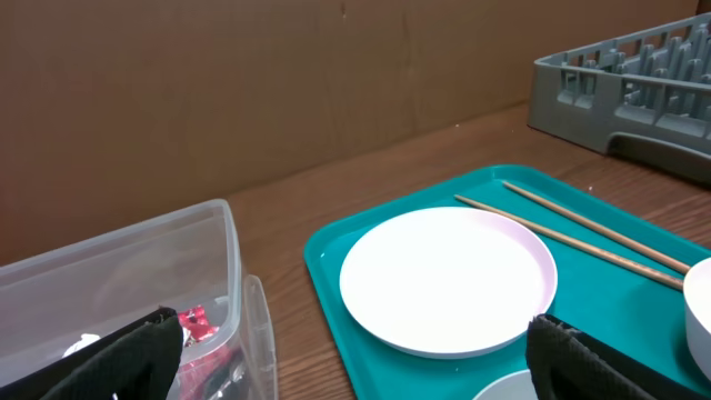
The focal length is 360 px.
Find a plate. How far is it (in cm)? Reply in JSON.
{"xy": [450, 273], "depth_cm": 33.6}
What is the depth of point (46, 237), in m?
0.544
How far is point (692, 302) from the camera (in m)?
0.217
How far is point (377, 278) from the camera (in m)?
0.348
